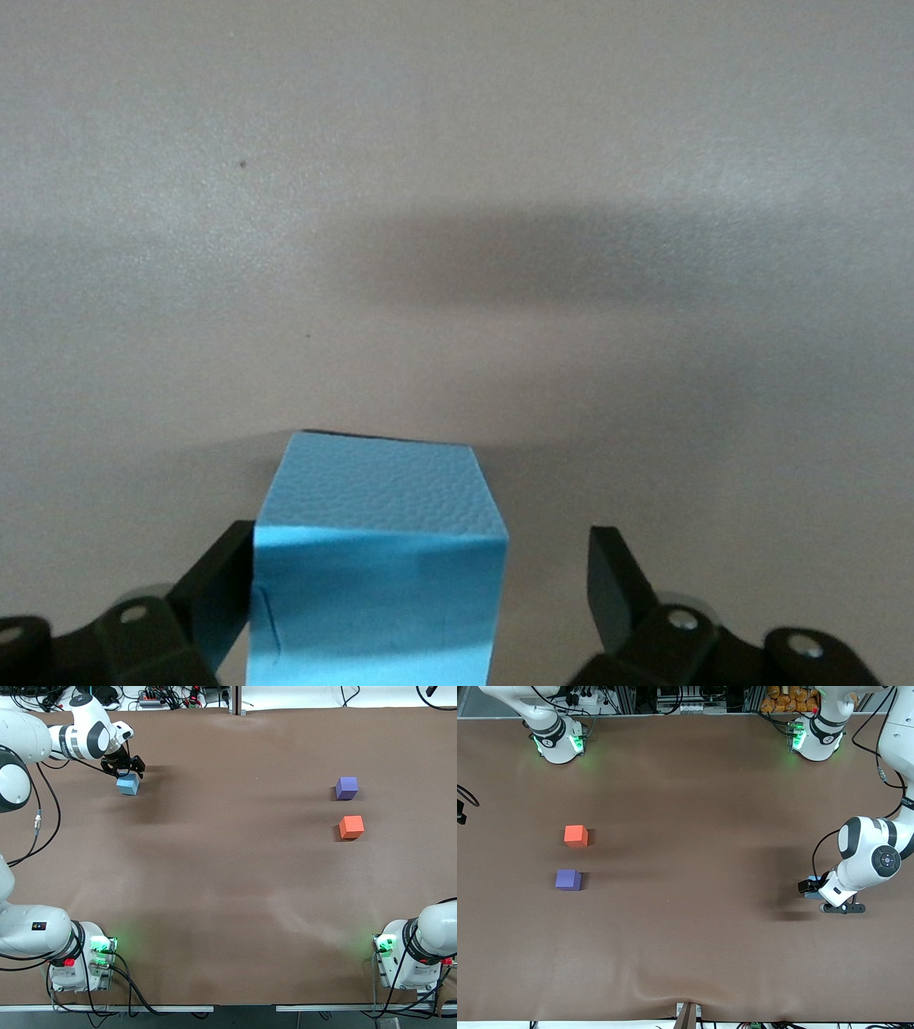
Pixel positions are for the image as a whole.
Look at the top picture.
The blue block at 379,557 appears at a camera distance of 5 inches.
